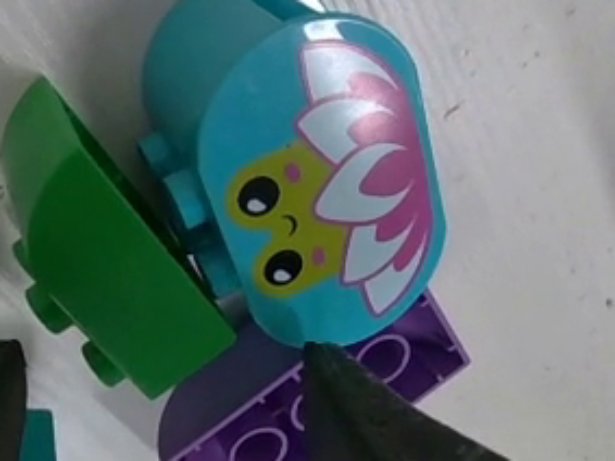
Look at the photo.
**Question:** Can you measure the spot at (x=355, y=288) to the spot at (x=107, y=203) in centimetres?
**Answer:** Around 4.6 centimeters

**Question:** how far away is the spot at (x=533, y=368) from the camera in this shot
In centimetres, please.
**Answer:** Around 23.7 centimeters

**Question:** what is distance of the spot at (x=272, y=194) to the camera
In centimetres, please.
**Answer:** Around 13.4 centimeters

**Question:** What's the depth of the spot at (x=472, y=370) in this frame in centimetres?
**Answer:** Around 22.7 centimeters

